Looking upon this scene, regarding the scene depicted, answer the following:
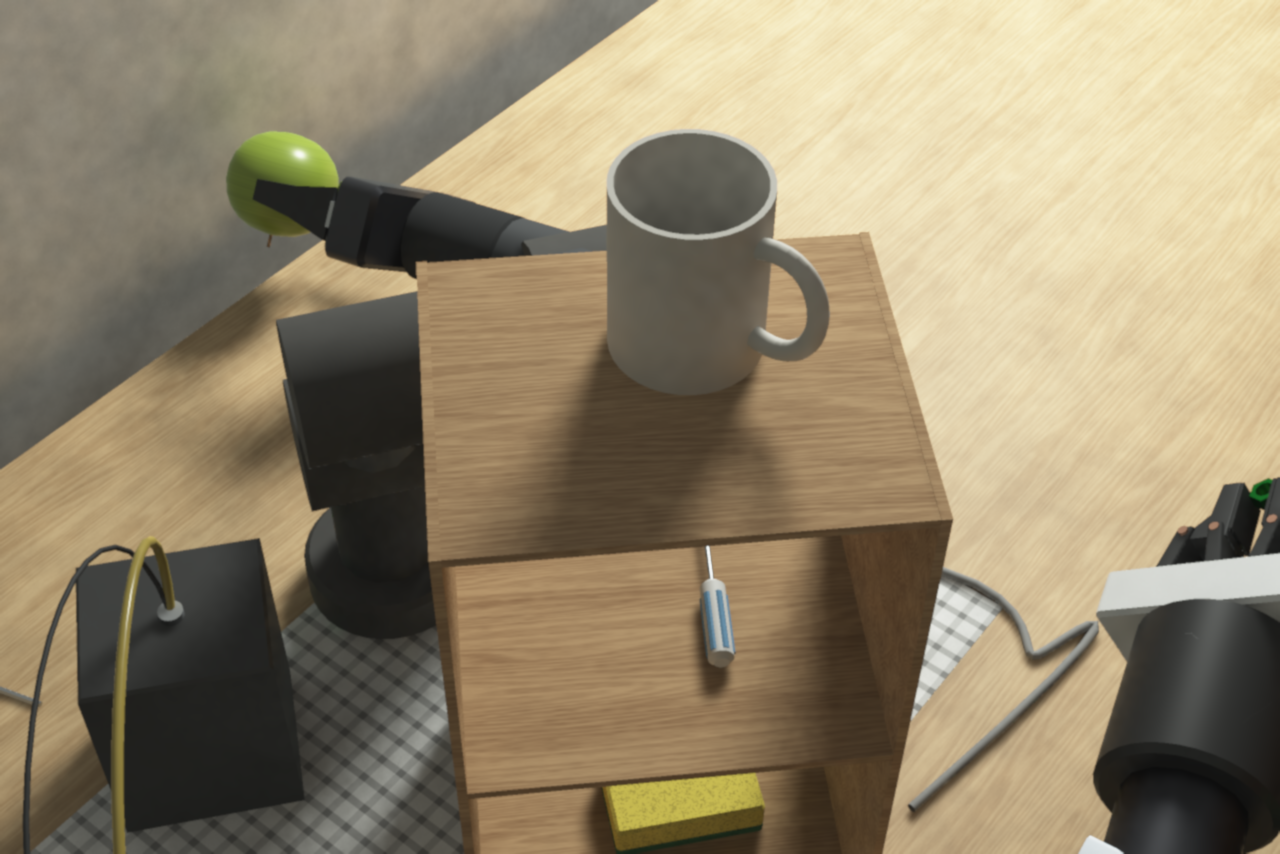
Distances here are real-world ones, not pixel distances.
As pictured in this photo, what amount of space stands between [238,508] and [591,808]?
34.9 centimetres

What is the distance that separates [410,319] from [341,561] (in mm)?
278

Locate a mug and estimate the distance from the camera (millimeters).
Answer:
(703, 283), 786 millimeters

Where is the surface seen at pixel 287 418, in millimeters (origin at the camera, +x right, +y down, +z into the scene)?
(-258, -6, 1339)

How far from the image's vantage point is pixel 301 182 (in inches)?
53.04

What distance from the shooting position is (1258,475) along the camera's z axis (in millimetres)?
1310

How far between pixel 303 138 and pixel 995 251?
1.812 ft

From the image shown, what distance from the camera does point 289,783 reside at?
110.3 centimetres

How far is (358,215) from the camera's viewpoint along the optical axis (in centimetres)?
126.8

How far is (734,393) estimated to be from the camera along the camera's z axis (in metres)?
0.837

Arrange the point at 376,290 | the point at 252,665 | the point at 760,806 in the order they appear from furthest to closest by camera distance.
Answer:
the point at 376,290, the point at 760,806, the point at 252,665

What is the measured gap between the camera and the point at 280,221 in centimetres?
135.6

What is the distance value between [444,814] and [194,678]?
0.627 feet

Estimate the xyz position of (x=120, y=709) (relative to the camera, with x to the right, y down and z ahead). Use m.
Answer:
(-0.257, 0.140, 0.905)

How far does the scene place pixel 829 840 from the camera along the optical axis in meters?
1.101

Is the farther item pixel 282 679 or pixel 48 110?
pixel 48 110

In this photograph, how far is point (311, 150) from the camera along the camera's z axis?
1360 mm

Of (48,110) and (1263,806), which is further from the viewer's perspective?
(48,110)
